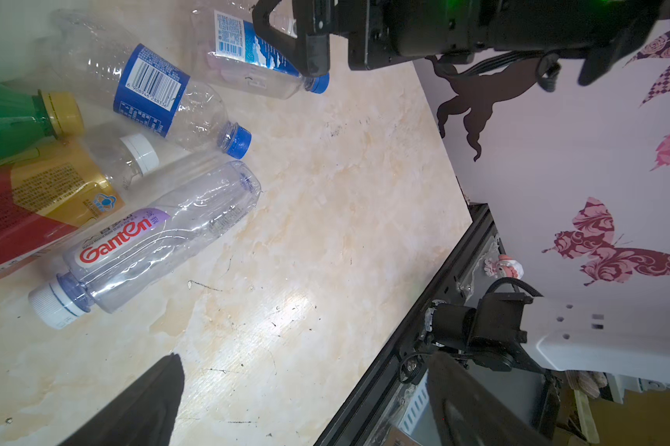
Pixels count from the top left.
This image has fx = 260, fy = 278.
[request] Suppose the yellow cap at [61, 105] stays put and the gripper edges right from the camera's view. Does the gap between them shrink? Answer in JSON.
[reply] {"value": "no"}
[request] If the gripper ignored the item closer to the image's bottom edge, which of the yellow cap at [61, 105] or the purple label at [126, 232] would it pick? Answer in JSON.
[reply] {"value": "the yellow cap"}
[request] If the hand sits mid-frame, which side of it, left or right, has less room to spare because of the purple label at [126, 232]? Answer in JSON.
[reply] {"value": "left"}
